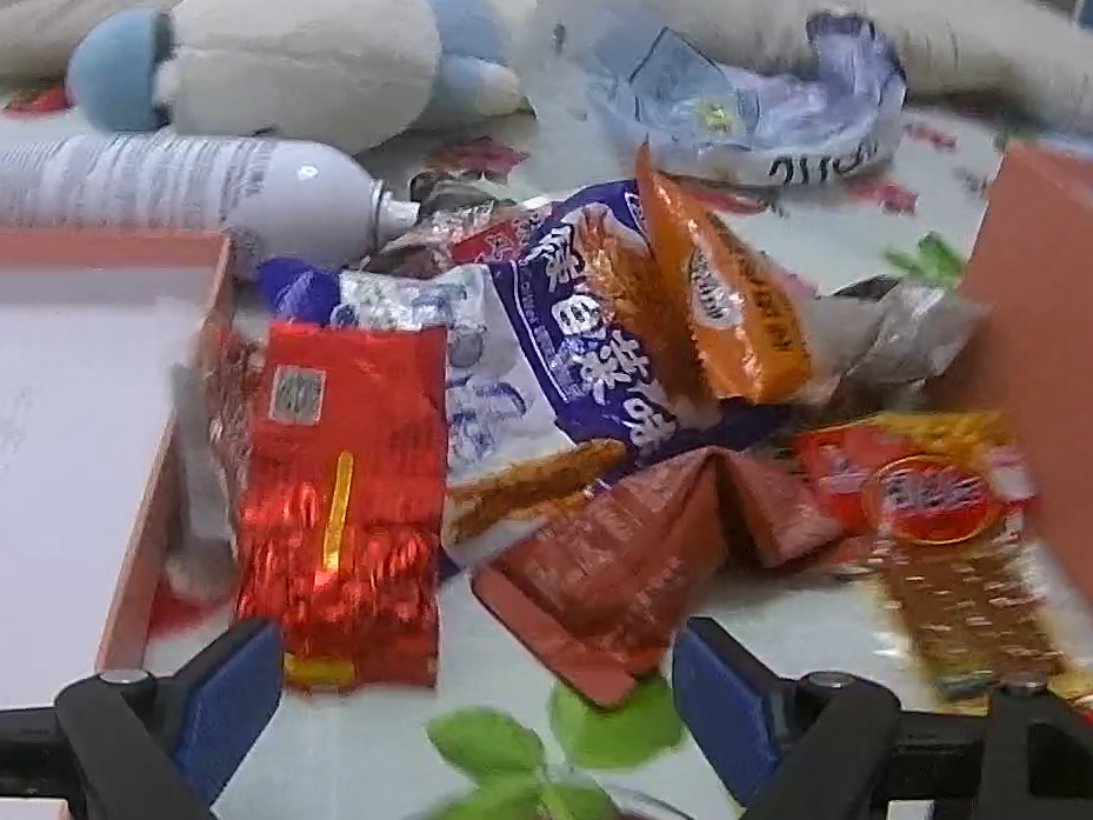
Q1. If the image were mirrored left-to-right, which side would the shiny red packet @ (341, 511) be on relative to the orange packet @ (740, 314), left or right?
1. left 2. right
A1. 2.

Q2. If a robot sorting these two by position mixed up its rule and ordered them right-to-left instead of left-to-right, which comes first, the orange packet @ (740, 314) or the shiny red packet @ (341, 511)?
1. the orange packet 2. the shiny red packet
A2. 1.

Q3. Pushing the white spray can @ (308, 202) from its right side in the image, would it travel toward the edge or the middle of the photo?
1. the middle 2. the edge
A3. 2.

